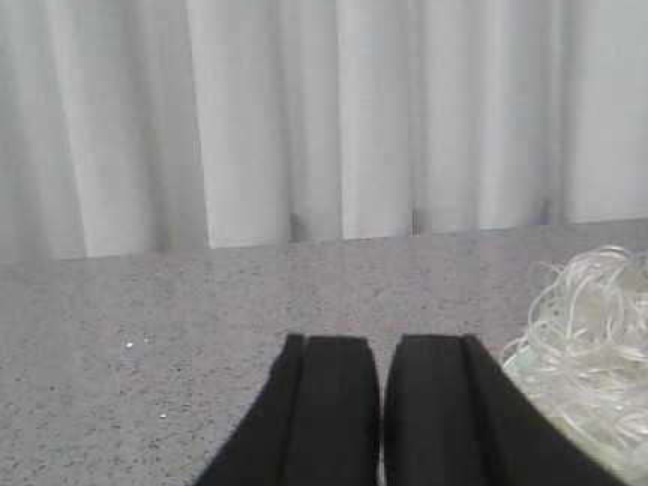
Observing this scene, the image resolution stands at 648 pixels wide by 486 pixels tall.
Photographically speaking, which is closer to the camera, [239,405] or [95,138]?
[239,405]

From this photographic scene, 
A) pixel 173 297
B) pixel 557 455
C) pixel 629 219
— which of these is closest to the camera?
pixel 557 455

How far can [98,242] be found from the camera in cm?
74.4

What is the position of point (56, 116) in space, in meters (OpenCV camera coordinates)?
(-0.255, -0.122, 0.730)

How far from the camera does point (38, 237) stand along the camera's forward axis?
2.553 feet

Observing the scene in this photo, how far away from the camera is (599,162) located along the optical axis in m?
0.718

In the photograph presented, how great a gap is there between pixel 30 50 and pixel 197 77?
0.161 meters

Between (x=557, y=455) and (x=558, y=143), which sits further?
(x=558, y=143)

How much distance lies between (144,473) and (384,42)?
430 millimetres

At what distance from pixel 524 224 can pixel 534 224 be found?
1.5cm

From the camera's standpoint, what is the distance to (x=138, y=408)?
19.10 inches

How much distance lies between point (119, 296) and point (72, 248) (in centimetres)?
15.8

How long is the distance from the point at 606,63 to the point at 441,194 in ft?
0.670

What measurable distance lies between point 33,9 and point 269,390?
27.00 inches

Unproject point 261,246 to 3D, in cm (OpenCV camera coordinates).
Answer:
(-6.1, 0.4, 73.6)

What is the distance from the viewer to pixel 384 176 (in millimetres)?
723

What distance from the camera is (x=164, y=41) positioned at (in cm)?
70.5

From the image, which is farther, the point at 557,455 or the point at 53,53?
the point at 53,53

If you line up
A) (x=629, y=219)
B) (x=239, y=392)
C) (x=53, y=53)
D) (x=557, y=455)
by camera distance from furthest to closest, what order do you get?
(x=629, y=219)
(x=53, y=53)
(x=239, y=392)
(x=557, y=455)

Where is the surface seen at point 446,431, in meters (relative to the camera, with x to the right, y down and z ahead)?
(0.015, 0.023, 0.091)

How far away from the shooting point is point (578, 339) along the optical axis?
0.387 metres

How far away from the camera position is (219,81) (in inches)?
26.81

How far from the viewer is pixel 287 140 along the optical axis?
0.736 metres
